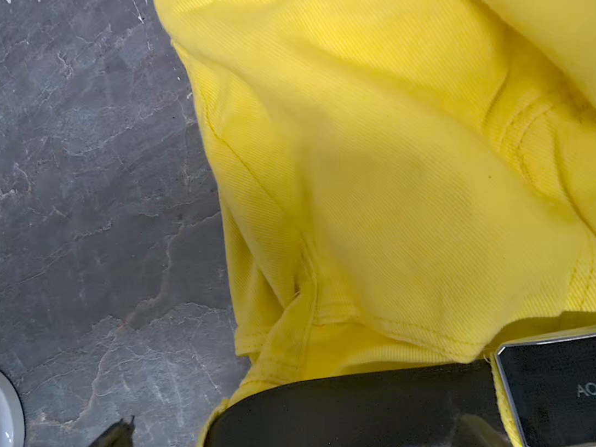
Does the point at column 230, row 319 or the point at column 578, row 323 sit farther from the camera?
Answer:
The point at column 230, row 319.
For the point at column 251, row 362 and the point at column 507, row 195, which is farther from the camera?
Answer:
The point at column 251, row 362.
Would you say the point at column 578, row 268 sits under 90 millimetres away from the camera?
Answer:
No.
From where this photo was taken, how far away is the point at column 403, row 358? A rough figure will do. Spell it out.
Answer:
One hundred fifty-eight millimetres.
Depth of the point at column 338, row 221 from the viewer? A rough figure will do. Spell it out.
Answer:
One hundred sixty-nine millimetres.
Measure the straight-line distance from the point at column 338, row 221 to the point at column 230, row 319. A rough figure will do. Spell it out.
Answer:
One hundred three millimetres.
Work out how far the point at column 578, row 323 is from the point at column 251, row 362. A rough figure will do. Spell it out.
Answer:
One hundred sixty-four millimetres.
